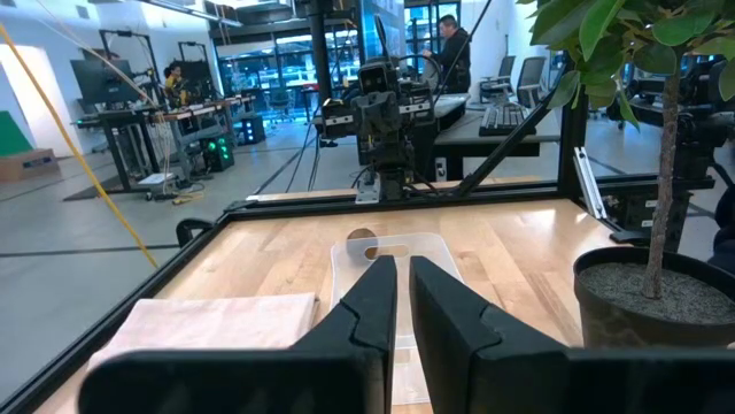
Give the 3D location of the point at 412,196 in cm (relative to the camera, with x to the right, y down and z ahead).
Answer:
(9.2, -3.1, 80.5)

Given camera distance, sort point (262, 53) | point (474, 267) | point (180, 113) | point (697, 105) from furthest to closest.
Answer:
point (262, 53), point (180, 113), point (697, 105), point (474, 267)

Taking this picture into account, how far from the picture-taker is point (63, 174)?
505.9cm

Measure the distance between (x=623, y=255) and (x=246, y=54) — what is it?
16.928 feet

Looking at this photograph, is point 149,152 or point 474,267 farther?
point 149,152

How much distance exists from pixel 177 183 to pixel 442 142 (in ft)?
11.611

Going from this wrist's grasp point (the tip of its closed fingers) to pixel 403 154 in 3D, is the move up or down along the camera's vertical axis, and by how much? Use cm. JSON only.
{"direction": "up", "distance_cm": 13.0}

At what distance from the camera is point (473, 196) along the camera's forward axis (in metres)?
0.764

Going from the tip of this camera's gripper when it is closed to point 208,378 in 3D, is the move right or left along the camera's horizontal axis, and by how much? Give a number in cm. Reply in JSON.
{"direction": "left", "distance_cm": 2.6}

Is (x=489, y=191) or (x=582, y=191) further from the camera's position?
(x=489, y=191)

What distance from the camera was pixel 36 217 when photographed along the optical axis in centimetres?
356.6

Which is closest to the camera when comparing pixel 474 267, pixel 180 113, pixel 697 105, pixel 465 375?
pixel 465 375

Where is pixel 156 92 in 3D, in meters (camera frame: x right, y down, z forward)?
(-2.171, -1.198, 3.749)

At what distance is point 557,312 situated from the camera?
0.427 metres

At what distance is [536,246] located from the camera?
1.889 feet

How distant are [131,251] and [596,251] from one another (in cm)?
298.6

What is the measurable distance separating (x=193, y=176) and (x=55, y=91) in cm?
175.2

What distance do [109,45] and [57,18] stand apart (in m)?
0.653

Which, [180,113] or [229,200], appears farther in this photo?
[180,113]

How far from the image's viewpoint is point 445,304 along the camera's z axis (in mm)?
76

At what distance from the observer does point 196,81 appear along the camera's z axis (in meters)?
4.352

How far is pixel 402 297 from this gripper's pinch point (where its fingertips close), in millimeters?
388

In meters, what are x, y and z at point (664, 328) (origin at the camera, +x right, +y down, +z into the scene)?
(0.207, 0.083, 0.260)

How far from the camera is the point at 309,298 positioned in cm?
46.6

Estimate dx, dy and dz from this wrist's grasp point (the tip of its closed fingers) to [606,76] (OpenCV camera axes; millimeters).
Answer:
(147, -108, 135)

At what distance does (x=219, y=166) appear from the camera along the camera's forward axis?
4.399 m

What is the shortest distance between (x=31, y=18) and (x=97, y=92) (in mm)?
1226
